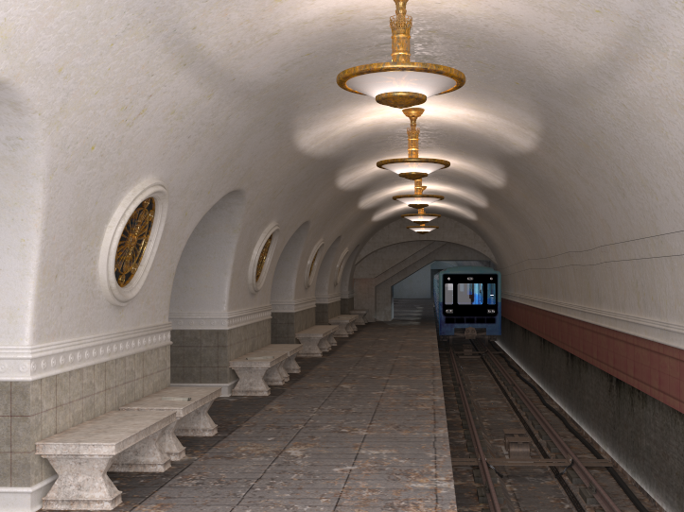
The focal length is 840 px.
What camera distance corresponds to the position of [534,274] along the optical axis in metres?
20.5

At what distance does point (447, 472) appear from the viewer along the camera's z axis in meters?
7.32

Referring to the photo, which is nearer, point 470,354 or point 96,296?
point 96,296

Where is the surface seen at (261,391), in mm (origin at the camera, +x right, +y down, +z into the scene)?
(-1168, 1982, 12295)

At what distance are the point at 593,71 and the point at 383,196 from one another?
47.7 feet

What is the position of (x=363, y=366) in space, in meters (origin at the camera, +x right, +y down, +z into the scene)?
(0.42, 2.14, 16.10)

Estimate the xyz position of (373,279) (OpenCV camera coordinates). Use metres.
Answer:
(1.21, 0.90, 32.31)

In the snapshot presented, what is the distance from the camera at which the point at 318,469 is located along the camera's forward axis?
7.54m

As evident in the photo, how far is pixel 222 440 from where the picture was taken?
29.3ft

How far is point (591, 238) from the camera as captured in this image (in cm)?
1231

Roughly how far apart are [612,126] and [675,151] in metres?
1.09

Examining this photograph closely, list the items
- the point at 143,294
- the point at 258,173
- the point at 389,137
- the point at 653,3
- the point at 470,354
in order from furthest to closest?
the point at 470,354
the point at 389,137
the point at 258,173
the point at 143,294
the point at 653,3

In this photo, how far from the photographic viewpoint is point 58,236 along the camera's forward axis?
6.50 metres

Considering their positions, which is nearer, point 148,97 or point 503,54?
point 148,97

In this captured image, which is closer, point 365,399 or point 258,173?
point 258,173

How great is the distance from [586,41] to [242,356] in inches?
314

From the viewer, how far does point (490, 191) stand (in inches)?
711

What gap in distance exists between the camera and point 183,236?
9537 millimetres

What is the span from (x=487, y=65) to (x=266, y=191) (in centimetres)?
445

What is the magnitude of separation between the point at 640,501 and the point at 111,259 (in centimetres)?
688

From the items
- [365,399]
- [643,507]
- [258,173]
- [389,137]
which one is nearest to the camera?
[643,507]

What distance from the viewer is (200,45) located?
6532mm

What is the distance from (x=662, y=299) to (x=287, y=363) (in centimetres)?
770
